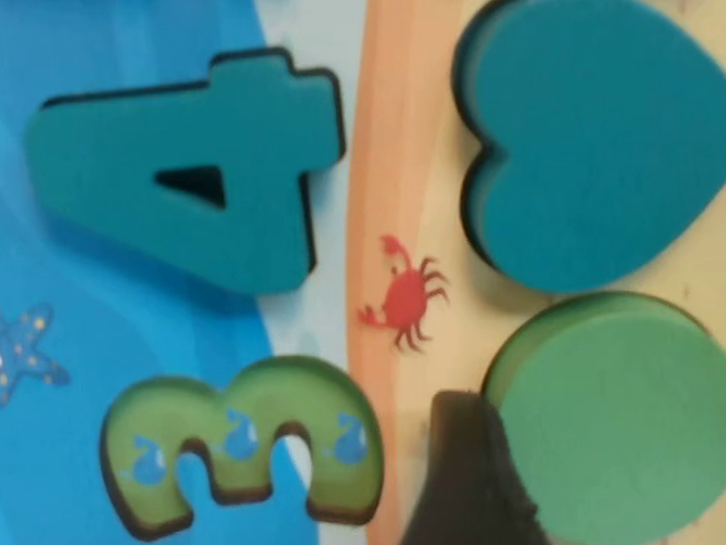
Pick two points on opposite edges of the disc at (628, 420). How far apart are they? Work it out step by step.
Physical span: about 3.4 cm
Endpoints: (573, 298), (677, 530)
Span in pixels = sqrt((677 - 573)^2 + (530 - 298)^2) = 254 px
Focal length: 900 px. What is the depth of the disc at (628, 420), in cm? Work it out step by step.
Depth = focal length * physical span / span in pixels = 900 * 3.4 / 254 = 12.0 cm
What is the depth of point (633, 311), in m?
0.113
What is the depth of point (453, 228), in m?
0.116
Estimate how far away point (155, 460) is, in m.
0.127
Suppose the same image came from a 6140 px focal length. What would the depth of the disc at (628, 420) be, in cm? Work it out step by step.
Depth = focal length * physical span / span in pixels = 6140 * 3.4 / 254 = 82.2 cm
